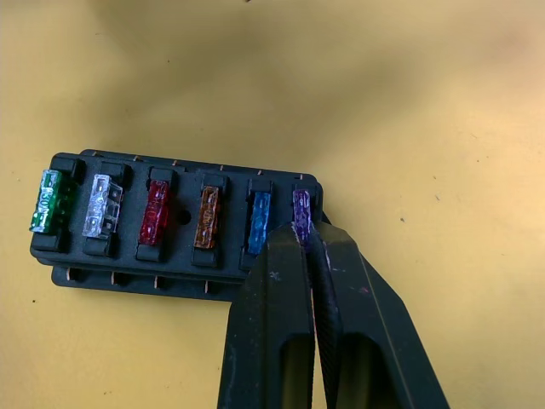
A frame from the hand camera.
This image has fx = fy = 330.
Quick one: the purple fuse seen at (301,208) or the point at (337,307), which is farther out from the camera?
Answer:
The purple fuse seen at (301,208) is further.
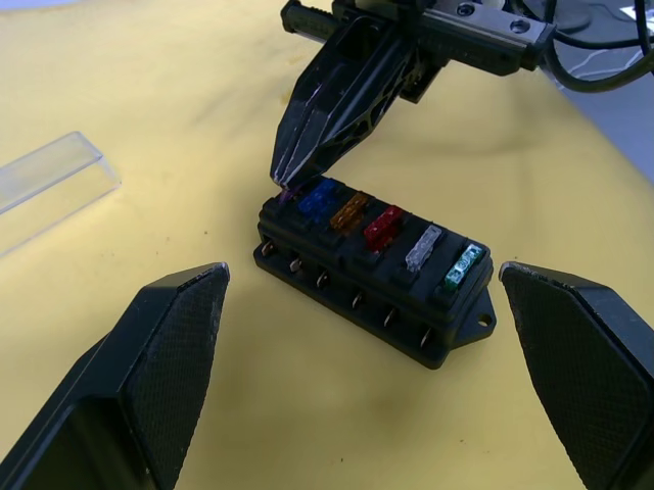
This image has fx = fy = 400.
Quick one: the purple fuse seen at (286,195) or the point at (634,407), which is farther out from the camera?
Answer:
The purple fuse seen at (286,195) is further.
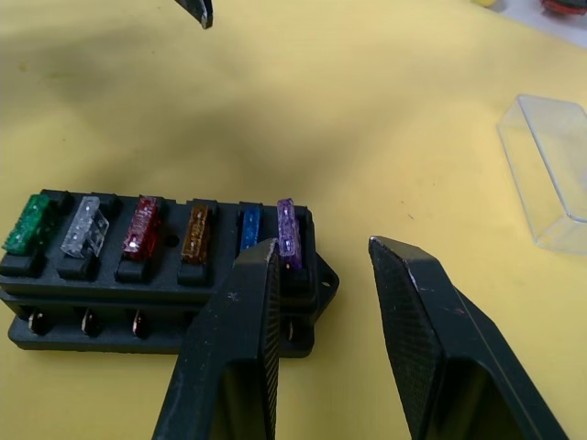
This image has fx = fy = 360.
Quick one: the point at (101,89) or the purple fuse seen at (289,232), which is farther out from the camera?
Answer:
The point at (101,89) is further.
